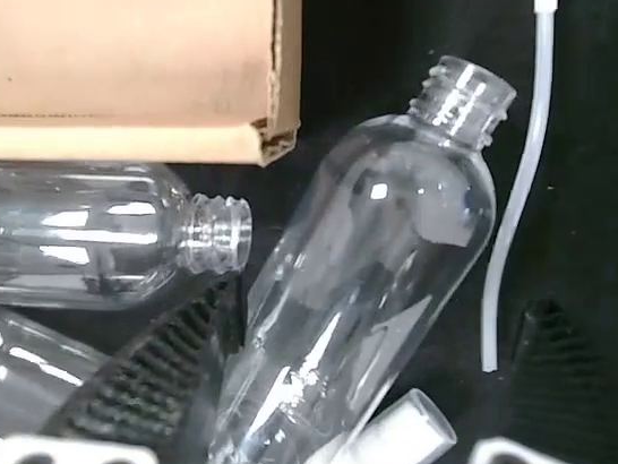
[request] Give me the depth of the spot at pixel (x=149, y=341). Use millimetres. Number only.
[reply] 103
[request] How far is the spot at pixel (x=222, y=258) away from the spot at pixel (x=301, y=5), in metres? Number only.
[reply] 0.064
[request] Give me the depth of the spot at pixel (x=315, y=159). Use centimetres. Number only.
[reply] 13.7
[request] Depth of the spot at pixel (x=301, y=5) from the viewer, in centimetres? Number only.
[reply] 12.4
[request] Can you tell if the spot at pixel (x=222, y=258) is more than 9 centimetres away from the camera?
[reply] Yes.
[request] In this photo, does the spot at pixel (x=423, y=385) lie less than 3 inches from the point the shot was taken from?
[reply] No.
